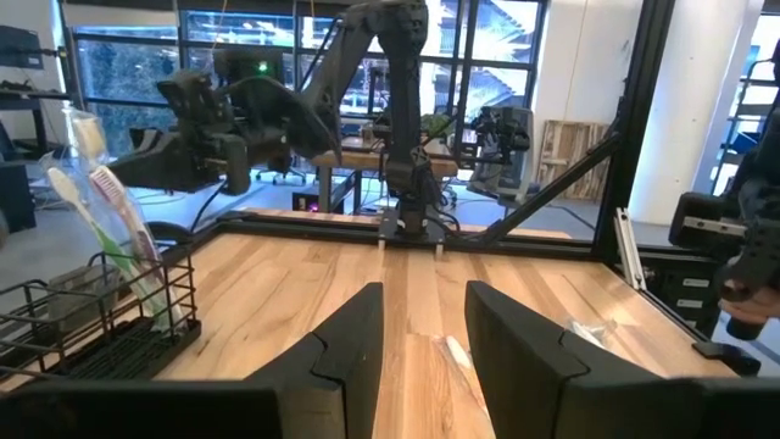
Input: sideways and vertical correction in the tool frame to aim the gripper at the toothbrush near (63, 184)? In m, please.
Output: 0.296 m left, then 0.029 m down
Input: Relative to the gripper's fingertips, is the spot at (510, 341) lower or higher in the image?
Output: lower
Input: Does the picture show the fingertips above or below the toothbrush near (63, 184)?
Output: below
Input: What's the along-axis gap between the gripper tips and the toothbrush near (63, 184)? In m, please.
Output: 0.232 m
